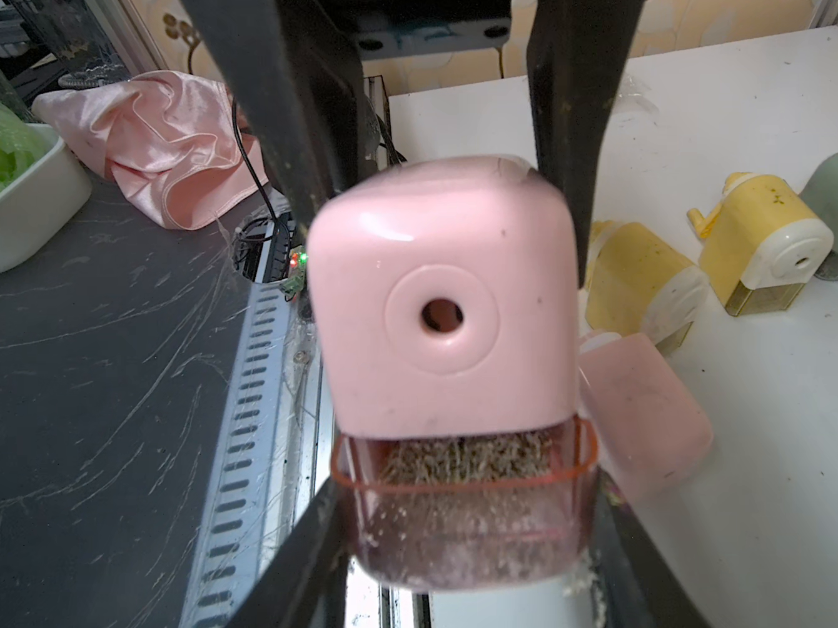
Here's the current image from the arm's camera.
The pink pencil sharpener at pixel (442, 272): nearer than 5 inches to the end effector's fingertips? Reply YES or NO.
YES
